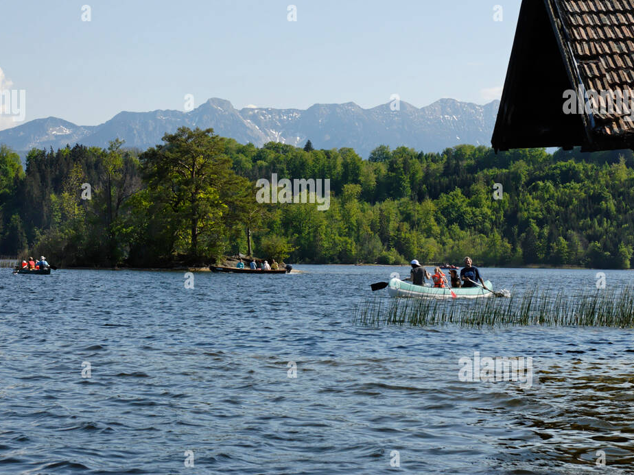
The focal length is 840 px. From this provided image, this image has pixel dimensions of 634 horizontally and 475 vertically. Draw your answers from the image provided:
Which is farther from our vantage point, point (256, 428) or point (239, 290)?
point (239, 290)

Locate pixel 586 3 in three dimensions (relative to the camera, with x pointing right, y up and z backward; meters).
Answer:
(4.92, 4.29, -15.46)

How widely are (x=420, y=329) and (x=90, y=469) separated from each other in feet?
63.0

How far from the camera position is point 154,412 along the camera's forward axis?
12783mm

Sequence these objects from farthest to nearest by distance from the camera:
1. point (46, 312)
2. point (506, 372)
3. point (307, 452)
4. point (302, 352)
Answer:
point (46, 312) > point (302, 352) > point (506, 372) > point (307, 452)

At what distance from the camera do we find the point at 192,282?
2714 inches

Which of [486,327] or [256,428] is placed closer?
[256,428]

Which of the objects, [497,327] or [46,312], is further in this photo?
[46,312]

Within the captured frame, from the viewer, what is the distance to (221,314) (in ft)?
114

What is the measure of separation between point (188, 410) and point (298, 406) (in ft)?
5.68

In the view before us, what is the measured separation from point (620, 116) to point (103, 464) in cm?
953

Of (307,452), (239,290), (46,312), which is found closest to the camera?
(307,452)

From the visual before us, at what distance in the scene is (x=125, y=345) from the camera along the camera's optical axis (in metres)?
22.3

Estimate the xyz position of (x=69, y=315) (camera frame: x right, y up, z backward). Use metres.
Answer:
(-9.69, -3.06, -32.73)

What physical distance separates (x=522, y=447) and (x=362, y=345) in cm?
1230

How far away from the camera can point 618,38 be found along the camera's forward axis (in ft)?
48.3

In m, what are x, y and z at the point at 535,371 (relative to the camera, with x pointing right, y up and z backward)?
(4.39, -2.69, -17.10)

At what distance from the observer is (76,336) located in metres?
24.7

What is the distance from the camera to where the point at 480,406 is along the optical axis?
13.2m

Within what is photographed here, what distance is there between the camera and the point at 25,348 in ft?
69.5

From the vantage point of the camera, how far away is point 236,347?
22.2m

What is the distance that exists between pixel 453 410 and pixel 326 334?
13.3 m

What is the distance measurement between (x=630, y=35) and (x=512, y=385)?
650 centimetres
